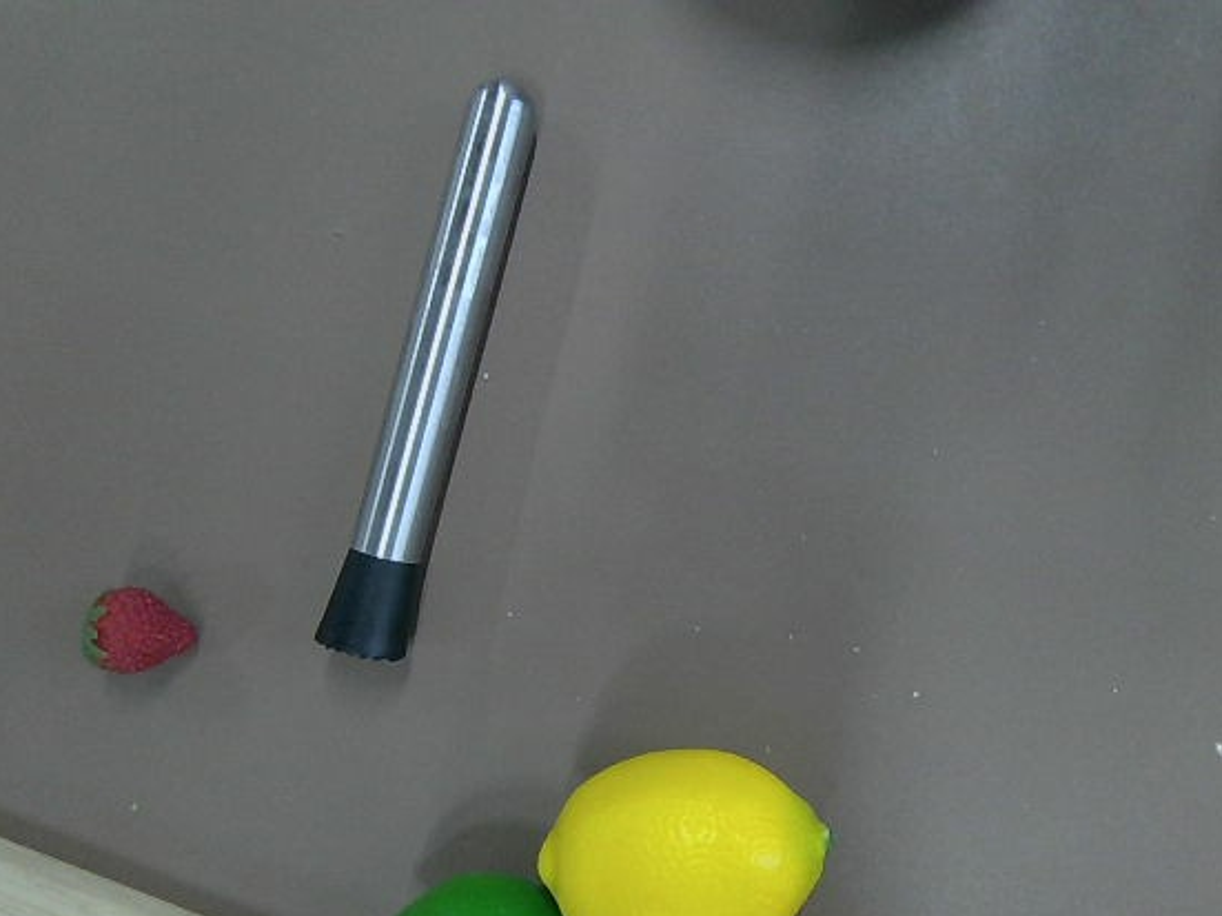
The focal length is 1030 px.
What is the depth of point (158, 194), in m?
0.400
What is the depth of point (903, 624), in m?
0.350
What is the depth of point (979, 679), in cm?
34.5
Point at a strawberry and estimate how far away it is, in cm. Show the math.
Position in the image: (136, 630)
Opposite edges: (139, 588), (139, 670)
Apparent size = 670 − 588 = 82 px
Actual size ≈ 3.0 cm
Depth = focal length × actual size / apparent size = 1030 × 3.0 / 82 = 37.7 cm
